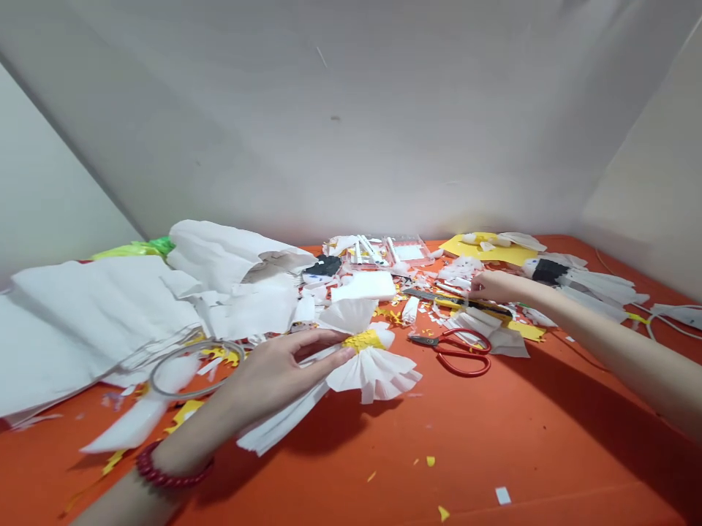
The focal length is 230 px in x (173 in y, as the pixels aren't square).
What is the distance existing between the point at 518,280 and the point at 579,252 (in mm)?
382

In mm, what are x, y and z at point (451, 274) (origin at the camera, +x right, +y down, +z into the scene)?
(202, 32, 432)

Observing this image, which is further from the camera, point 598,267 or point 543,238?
point 543,238

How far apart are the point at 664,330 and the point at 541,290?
0.253 meters

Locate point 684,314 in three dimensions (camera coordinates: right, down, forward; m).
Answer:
(0.516, 0.110, 0.250)

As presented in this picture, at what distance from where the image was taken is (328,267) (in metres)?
0.488

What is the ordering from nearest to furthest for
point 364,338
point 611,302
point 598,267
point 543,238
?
point 364,338, point 611,302, point 598,267, point 543,238

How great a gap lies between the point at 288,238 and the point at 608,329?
0.620 meters

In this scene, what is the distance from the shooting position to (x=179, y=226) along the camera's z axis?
0.500m

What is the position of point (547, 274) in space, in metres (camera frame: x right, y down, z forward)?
(0.355, 0.029, 0.350)

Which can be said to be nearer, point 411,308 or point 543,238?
point 411,308

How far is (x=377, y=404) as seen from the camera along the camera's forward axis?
255 millimetres

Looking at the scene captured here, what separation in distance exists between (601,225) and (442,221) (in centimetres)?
37.8

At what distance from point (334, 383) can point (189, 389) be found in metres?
0.214

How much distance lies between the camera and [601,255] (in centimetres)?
42.0

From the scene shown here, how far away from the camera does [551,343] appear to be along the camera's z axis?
0.889ft

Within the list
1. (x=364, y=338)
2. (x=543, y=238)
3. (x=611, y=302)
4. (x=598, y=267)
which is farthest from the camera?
(x=543, y=238)

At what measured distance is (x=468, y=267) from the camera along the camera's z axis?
445 millimetres

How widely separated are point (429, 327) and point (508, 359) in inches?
4.61

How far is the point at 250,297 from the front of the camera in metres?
0.404

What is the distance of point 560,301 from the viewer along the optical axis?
0.219 m

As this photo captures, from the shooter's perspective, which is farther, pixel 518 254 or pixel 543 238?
pixel 543 238

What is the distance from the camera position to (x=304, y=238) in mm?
619
